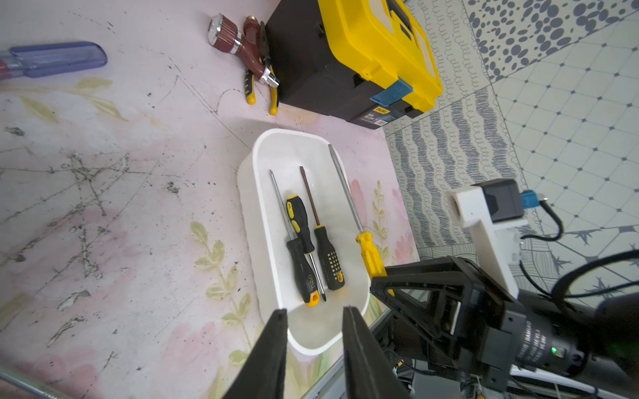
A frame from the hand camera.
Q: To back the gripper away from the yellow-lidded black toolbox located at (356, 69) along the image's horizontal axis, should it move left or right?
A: Left.
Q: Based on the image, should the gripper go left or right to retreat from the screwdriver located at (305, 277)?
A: Right.
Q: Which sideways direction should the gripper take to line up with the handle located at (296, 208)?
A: Left.
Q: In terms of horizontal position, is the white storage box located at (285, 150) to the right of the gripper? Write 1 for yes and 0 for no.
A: 0
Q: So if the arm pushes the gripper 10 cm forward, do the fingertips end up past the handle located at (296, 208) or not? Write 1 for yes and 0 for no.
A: 0
